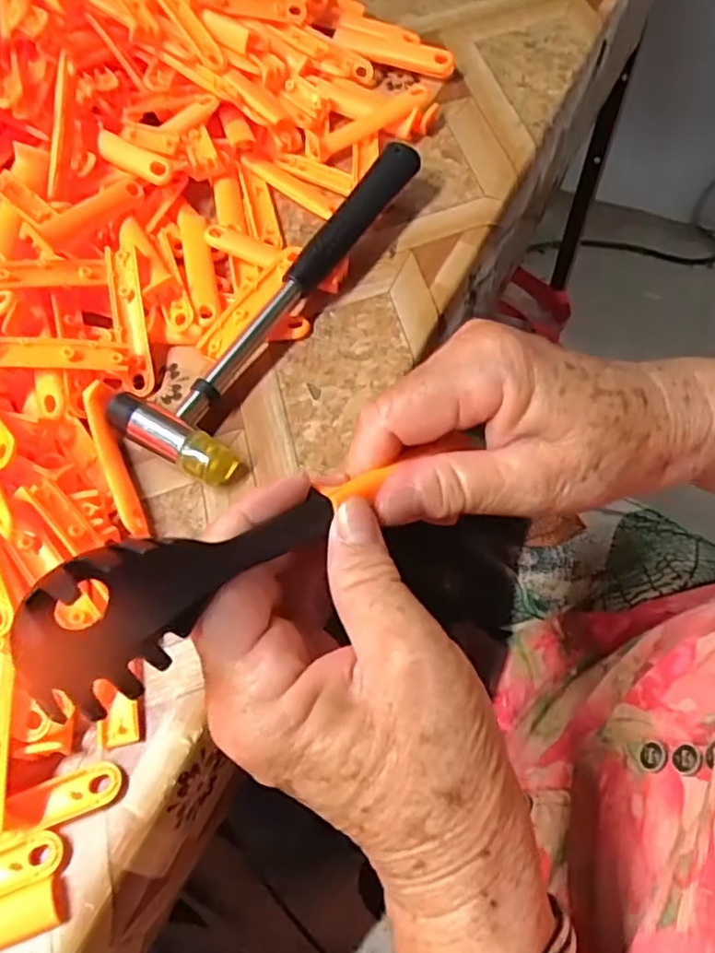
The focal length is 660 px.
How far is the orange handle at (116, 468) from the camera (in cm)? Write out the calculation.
Opposite edges: (92, 382), (136, 537)
True span across the view ≈ 6.9 cm
Span in pixels = √((136 - 92)² + (537 - 382)²) = 161 px
Distance = focal length × true span / span in pixels = 660 × 6.9 / 161 = 28.3 cm
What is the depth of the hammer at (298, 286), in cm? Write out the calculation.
Opposite edges: (395, 142), (194, 479)
True span across the view ≈ 19.1 cm
Span in pixels = √((395 - 194)² + (479 - 142)²) = 392 px
Distance = focal length × true span / span in pixels = 660 × 19.1 / 392 = 32.2 cm
